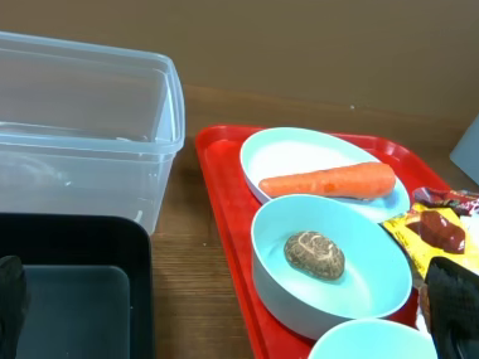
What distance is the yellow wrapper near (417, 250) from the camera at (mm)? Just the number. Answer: 300
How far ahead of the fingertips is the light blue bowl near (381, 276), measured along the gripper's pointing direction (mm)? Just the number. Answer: 163
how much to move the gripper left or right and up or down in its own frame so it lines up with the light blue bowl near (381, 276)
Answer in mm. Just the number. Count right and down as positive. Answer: (118, 165)
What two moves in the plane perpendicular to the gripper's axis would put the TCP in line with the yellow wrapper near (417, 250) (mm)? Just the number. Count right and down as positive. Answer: (140, 137)
